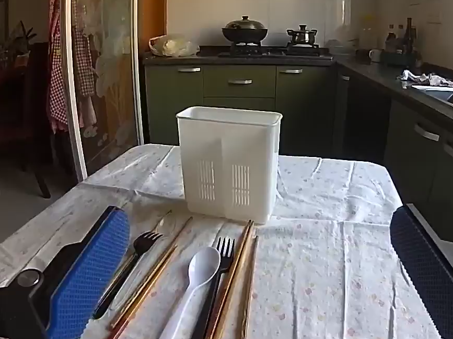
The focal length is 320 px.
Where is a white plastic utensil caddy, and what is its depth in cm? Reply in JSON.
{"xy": [228, 148], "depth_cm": 43.3}
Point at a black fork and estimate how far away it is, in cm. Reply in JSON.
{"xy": [225, 245], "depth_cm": 40.6}
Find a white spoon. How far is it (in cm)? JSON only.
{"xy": [205, 264], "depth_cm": 36.7}
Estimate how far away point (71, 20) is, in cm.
116.0
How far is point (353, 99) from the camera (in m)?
1.661
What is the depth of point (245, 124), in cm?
41.6
